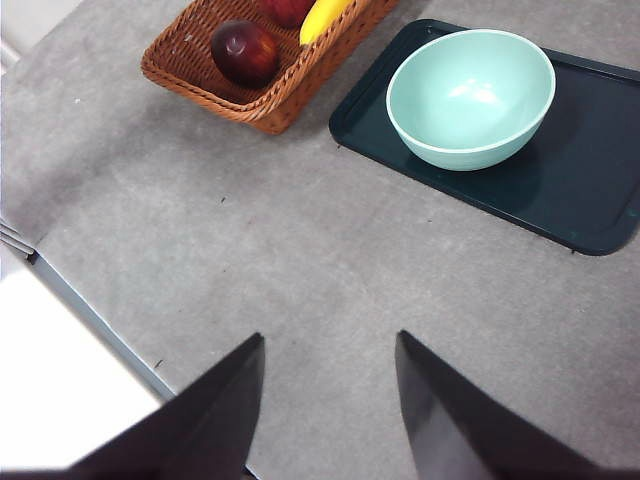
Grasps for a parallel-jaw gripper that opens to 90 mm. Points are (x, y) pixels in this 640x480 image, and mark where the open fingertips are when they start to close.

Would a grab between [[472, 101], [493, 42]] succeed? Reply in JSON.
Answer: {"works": true}

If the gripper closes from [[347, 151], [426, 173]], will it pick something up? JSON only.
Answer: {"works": false, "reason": "finger_hits_object"}

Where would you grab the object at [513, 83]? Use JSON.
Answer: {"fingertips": [[376, 104], [455, 122]]}

